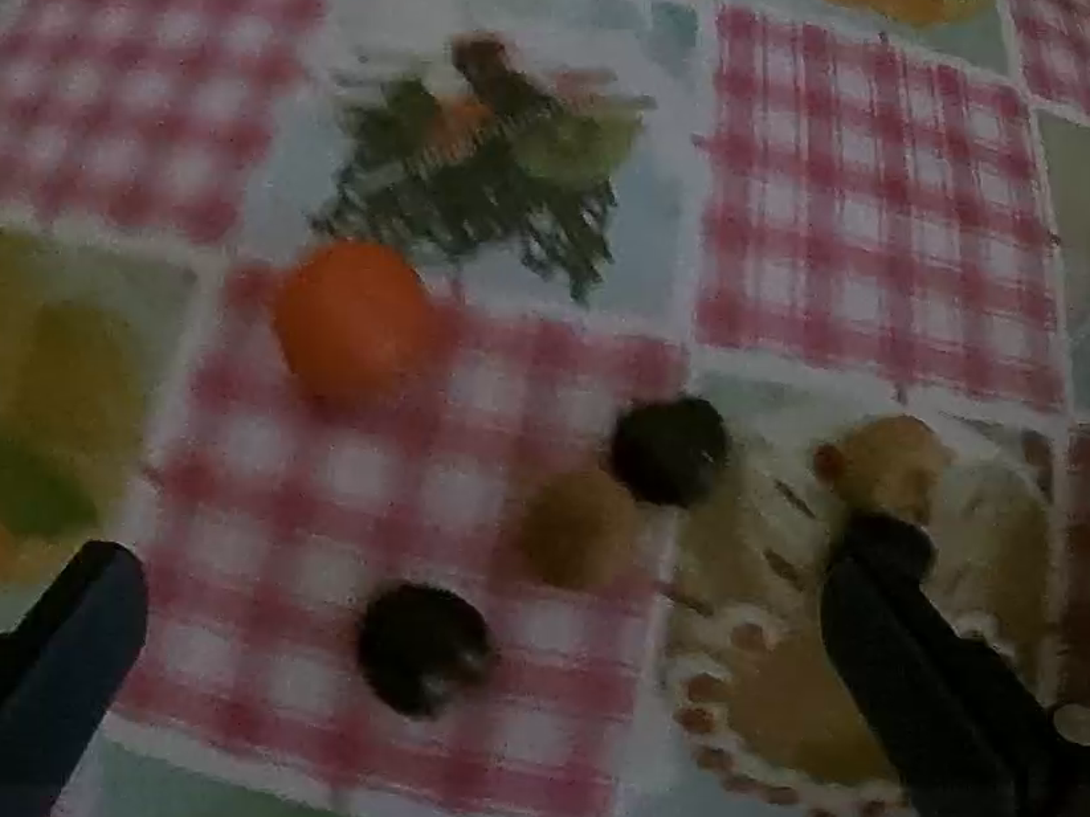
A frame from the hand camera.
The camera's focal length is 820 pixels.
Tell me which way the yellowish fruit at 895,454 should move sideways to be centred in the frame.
left
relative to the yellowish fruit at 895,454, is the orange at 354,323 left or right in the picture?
left
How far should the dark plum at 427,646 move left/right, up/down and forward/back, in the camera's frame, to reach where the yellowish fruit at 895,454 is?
right 11.1 cm, up 3.5 cm, forward 1.6 cm
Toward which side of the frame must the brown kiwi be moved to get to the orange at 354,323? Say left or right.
left
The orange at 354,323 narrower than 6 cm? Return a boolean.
true
